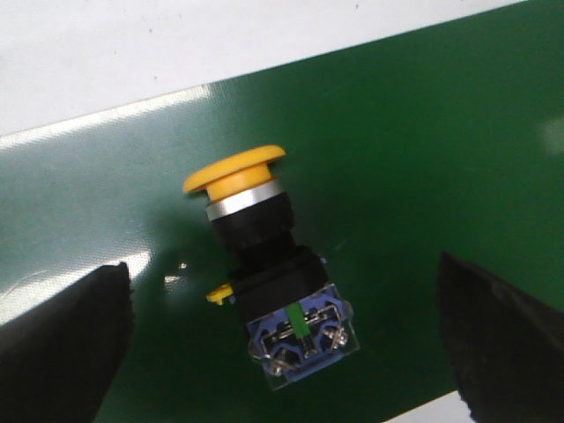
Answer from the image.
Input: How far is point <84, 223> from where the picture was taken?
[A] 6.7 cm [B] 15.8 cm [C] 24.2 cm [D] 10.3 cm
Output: [B] 15.8 cm
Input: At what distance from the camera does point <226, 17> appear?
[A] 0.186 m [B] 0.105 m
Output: [A] 0.186 m
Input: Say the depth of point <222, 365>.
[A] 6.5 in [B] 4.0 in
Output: [A] 6.5 in
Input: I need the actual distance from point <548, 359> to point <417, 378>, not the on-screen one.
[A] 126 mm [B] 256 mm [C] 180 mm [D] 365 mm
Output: [A] 126 mm
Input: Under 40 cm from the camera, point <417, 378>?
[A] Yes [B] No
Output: [A] Yes
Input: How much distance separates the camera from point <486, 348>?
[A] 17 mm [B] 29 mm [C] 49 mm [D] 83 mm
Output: [D] 83 mm
